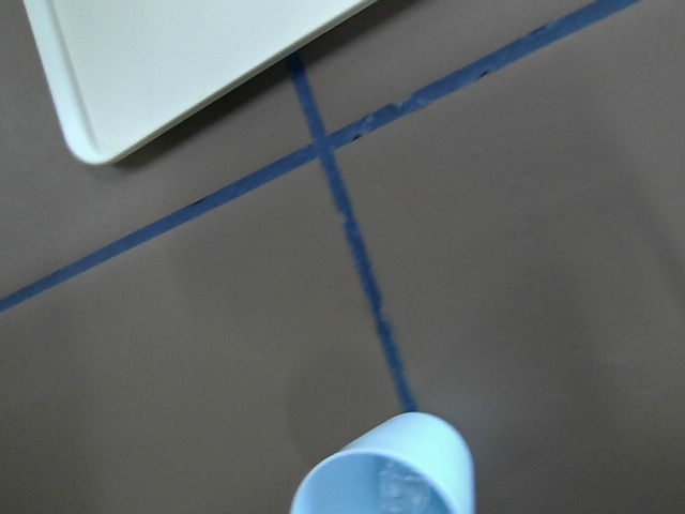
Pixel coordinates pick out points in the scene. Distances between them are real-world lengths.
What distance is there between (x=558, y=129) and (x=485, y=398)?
145 millimetres

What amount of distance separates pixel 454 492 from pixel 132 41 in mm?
343

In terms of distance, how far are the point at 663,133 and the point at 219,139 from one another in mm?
248

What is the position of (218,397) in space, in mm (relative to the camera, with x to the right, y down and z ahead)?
(-81, 93, 323)

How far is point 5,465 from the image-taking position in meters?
0.39

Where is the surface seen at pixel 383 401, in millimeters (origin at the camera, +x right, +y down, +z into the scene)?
(23, 83, 283)

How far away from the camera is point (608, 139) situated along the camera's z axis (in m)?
0.24

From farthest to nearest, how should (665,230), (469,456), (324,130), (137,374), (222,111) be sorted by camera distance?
(137,374), (222,111), (324,130), (469,456), (665,230)

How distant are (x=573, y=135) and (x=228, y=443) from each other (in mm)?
273

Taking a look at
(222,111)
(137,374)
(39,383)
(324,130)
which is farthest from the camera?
(39,383)

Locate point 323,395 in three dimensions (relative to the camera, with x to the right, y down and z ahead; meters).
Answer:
(-0.012, 0.084, 0.296)

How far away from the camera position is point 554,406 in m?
0.25

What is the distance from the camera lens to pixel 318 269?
29.7cm

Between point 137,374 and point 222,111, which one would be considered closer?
point 222,111

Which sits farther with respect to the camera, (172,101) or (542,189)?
(172,101)

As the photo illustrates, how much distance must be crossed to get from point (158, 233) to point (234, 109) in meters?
0.10

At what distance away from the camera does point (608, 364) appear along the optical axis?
0.797 feet

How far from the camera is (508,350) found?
0.851 feet

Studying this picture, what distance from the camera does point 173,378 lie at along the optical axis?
0.34 m

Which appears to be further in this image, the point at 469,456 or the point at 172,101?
the point at 172,101

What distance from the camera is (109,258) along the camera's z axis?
35.4 centimetres

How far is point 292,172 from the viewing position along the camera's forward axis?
0.992 ft

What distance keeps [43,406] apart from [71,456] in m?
0.04
